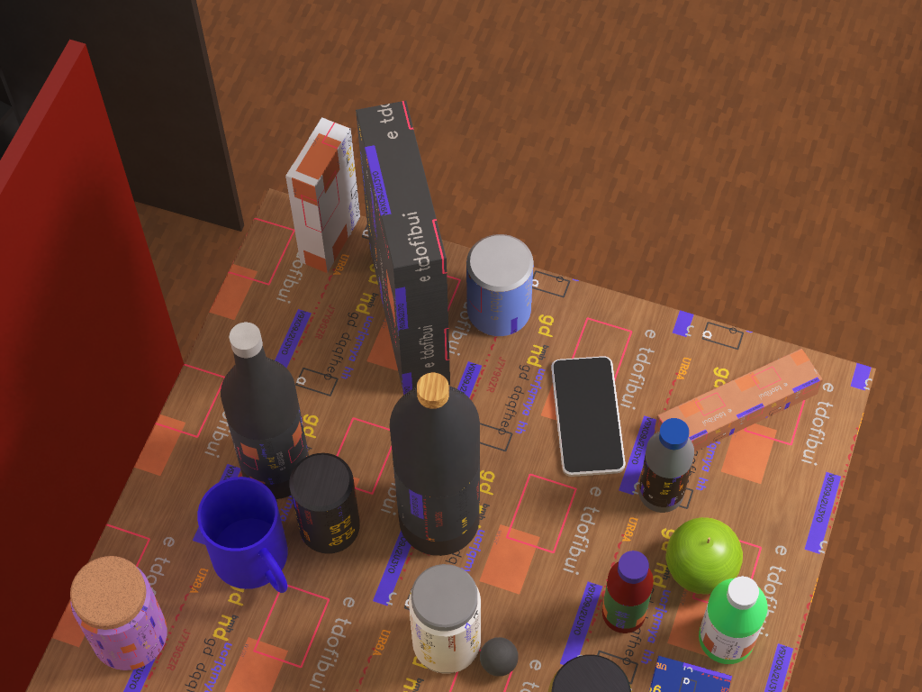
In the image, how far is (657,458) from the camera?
185.5cm

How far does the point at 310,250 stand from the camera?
2.072 metres

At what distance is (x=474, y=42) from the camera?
3.411 m

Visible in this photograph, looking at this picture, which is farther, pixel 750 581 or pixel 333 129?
pixel 333 129

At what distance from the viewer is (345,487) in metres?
1.836

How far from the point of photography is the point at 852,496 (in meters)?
2.955

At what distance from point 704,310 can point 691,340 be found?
3.562 ft

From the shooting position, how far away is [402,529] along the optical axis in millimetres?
1932

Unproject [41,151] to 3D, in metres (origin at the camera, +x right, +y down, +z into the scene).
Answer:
(-0.471, -0.218, 2.018)

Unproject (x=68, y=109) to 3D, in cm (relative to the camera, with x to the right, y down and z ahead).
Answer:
(-44.9, -27.1, 205.4)

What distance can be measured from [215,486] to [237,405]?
0.110 metres

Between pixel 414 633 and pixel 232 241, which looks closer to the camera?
pixel 414 633

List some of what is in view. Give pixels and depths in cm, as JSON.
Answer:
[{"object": "can", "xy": [499, 285], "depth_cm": 196.4}, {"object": "box", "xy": [404, 242], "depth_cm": 179.5}]

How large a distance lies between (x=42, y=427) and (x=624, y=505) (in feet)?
2.529

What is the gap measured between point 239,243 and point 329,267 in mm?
1133

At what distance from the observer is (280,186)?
325.8 centimetres

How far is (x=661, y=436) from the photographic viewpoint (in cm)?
182.9

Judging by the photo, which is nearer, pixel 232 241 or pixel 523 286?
pixel 523 286
